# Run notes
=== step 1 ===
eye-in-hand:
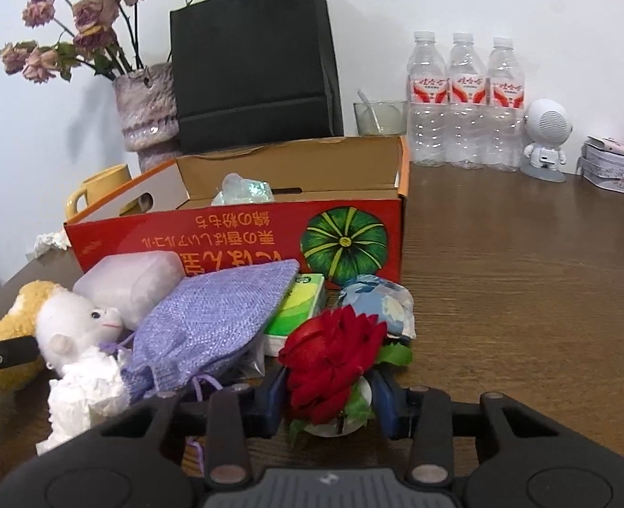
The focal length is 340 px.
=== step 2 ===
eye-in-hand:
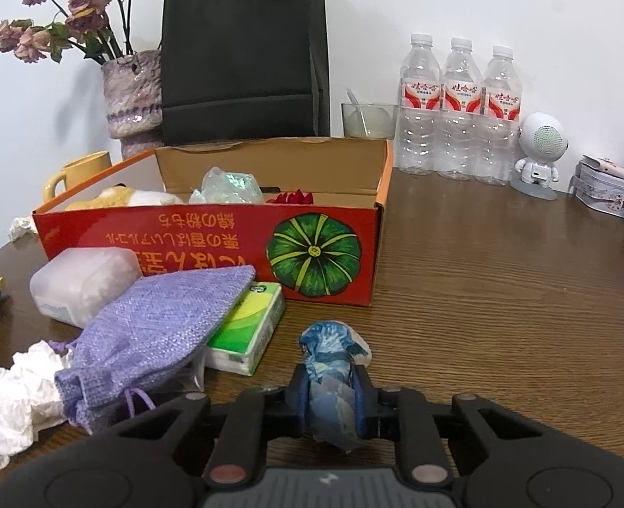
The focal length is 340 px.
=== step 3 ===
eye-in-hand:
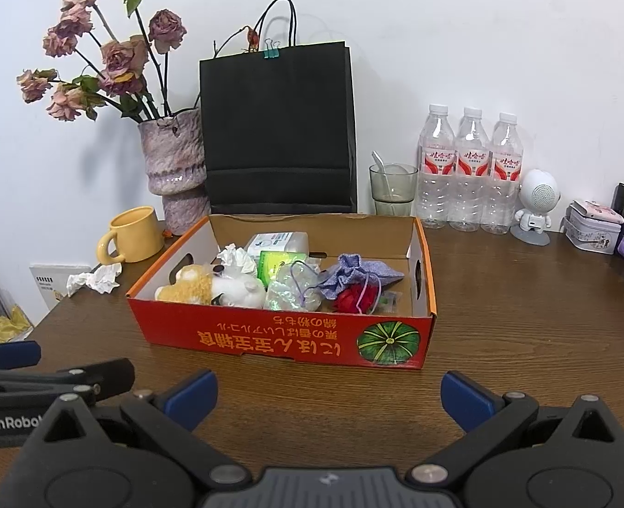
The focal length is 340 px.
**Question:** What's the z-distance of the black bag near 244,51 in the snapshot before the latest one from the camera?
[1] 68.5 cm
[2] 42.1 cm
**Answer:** 2

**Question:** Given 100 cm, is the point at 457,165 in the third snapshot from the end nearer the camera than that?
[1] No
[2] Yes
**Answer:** 2

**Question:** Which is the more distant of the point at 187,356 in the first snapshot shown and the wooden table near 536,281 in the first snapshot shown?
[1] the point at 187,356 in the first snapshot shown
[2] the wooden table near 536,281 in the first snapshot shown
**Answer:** 2

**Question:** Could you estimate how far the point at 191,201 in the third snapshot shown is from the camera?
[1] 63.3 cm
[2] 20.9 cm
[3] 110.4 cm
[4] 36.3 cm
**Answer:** 1

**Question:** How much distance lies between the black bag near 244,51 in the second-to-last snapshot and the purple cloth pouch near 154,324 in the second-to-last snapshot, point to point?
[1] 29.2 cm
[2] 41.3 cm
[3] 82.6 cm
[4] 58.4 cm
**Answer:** 2

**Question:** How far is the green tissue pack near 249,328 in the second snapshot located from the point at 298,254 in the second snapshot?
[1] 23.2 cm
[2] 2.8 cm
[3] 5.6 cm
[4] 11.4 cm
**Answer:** 3

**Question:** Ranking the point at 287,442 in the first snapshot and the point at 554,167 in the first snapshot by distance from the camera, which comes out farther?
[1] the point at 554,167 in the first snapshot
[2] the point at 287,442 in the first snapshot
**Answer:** 1

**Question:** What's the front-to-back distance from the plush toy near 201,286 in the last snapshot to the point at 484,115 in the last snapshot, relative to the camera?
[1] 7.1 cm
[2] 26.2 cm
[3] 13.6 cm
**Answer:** 3

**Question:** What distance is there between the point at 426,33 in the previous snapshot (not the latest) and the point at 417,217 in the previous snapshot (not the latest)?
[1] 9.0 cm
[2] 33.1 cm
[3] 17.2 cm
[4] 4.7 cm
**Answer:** 2

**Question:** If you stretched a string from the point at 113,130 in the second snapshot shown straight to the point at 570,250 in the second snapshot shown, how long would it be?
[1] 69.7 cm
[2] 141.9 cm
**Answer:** 1

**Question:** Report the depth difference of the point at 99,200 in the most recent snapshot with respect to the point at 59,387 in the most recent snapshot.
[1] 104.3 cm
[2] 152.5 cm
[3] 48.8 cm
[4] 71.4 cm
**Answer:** 4

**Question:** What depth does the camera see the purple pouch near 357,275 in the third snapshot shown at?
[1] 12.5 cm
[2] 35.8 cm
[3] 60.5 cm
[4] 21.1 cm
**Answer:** 2

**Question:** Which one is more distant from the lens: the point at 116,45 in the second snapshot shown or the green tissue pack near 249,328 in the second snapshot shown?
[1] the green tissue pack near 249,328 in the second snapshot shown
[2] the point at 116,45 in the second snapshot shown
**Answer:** 2

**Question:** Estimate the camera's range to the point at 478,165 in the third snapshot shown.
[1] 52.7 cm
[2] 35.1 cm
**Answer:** 1

